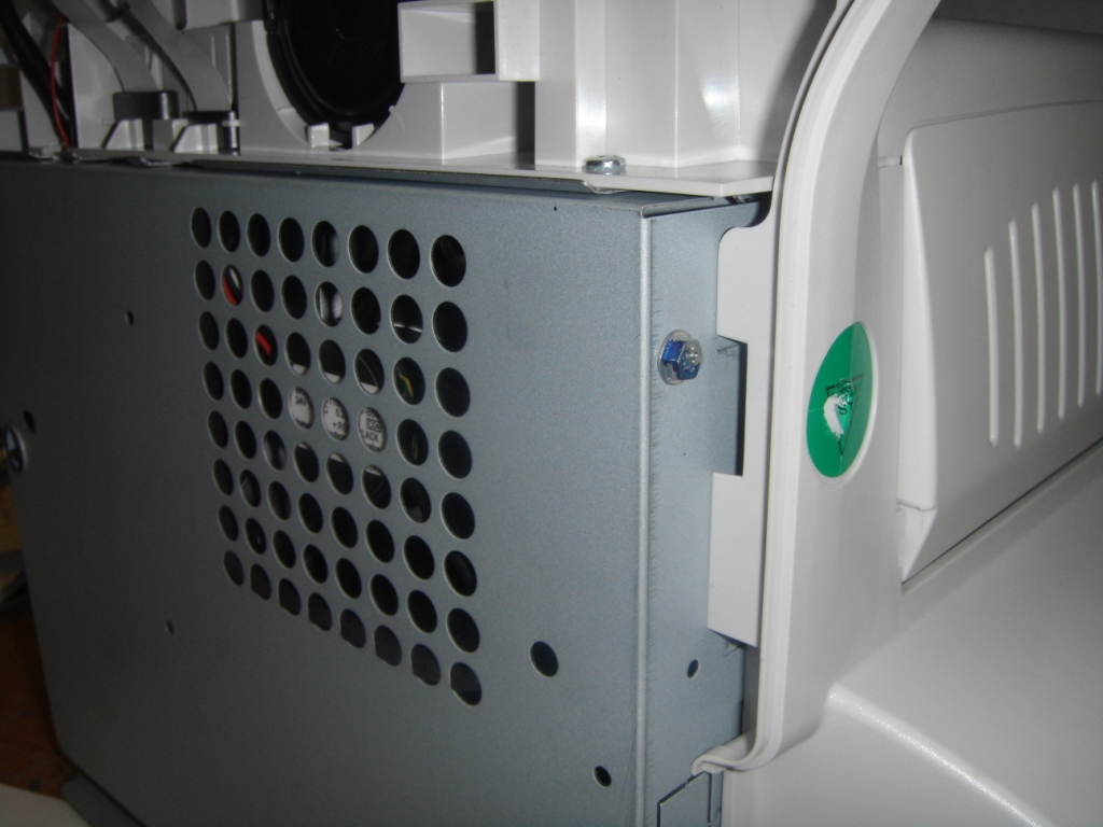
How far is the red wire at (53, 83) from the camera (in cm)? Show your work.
Endpoints: (58, 19), (63, 148)
True size: about 3.3 cm
Size in the image = sqrt((63 - 58)^2 + (148 - 19)^2) = 129 px
Focal length: about 1110 px
Depth = focal length * true size / size in the image = 1110 * 3.3 / 129 = 28.4 cm
